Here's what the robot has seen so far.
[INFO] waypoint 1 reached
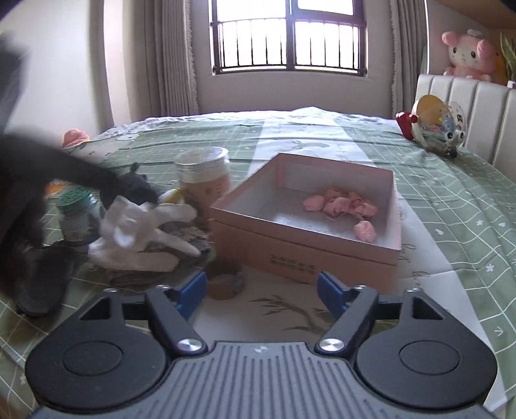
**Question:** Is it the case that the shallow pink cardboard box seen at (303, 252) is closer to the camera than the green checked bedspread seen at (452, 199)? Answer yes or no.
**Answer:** yes

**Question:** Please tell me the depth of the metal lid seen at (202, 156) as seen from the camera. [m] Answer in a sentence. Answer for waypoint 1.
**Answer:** It's roughly 0.303 meters from the lens.

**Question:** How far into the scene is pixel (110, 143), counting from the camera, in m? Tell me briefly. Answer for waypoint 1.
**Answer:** About 0.836 meters from the camera.

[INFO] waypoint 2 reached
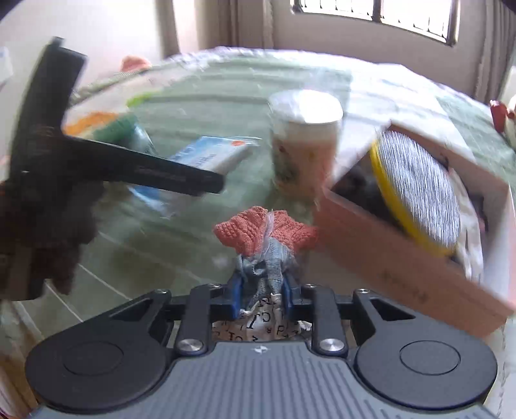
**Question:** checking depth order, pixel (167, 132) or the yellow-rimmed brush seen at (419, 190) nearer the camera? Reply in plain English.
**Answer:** The yellow-rimmed brush seen at (419, 190), by the look of it.

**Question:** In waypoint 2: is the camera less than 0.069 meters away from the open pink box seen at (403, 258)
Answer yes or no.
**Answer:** no

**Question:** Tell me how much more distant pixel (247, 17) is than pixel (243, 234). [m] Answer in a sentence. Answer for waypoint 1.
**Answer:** Pixel (247, 17) sits 1.355 meters further back.

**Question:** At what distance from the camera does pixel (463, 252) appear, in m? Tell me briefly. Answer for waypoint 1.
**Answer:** Looks like 0.244 meters.

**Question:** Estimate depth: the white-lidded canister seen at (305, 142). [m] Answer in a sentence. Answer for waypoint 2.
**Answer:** I'd estimate 0.211 meters.

